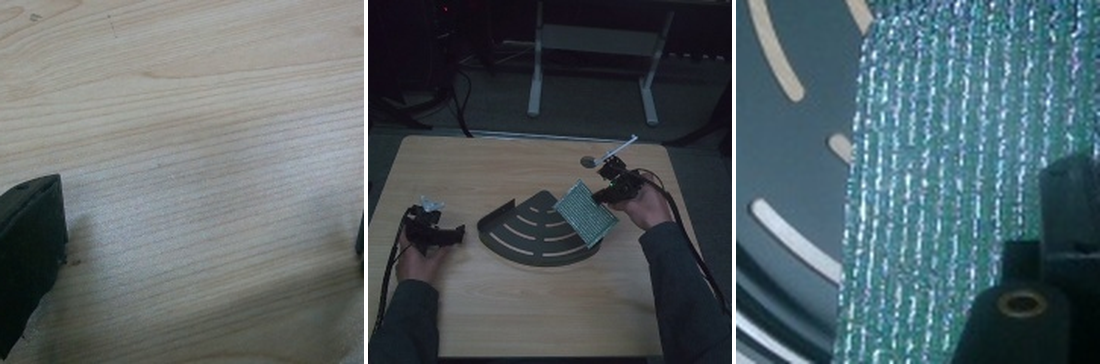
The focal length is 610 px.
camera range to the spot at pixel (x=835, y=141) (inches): 10
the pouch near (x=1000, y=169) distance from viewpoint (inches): 6
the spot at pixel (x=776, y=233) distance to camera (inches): 10
